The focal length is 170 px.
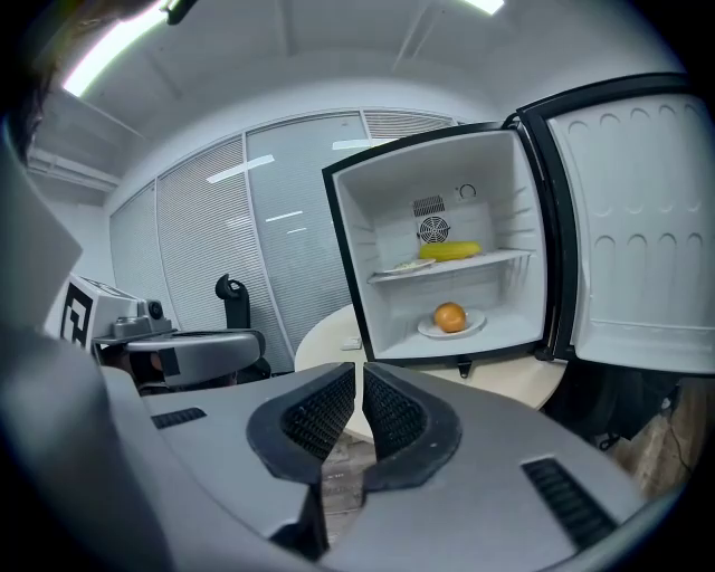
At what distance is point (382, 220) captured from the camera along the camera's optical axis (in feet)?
1.611

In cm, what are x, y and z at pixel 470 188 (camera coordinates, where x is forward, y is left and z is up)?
(38.5, -31.2, 26.2)

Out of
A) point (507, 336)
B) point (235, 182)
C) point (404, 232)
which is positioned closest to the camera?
point (507, 336)

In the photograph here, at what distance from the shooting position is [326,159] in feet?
4.030

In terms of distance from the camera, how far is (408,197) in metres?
0.449

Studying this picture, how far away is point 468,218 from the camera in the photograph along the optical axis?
406 mm

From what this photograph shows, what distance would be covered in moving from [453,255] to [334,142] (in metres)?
1.499

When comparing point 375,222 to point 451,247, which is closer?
point 451,247

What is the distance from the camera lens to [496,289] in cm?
41.3

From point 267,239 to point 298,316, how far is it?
26.54 inches

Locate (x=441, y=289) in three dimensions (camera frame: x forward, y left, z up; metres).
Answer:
(0.479, -0.250, -0.024)

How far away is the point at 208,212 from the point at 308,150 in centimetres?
103.6

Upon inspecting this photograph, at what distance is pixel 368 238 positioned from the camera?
42.6 centimetres

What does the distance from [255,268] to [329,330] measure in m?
0.949

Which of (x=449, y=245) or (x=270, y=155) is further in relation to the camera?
(x=270, y=155)

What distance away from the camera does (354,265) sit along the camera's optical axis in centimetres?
33.6

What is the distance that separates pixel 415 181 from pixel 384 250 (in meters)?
0.216

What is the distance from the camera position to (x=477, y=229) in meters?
0.402

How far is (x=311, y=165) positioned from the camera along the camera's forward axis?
3.995ft

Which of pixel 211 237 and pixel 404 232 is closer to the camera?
pixel 404 232

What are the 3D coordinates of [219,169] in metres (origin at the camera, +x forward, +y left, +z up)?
(1.097, 1.265, 1.023)

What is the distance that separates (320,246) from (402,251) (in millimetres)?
928

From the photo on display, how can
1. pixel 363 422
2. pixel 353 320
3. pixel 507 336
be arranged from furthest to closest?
pixel 353 320
pixel 507 336
pixel 363 422
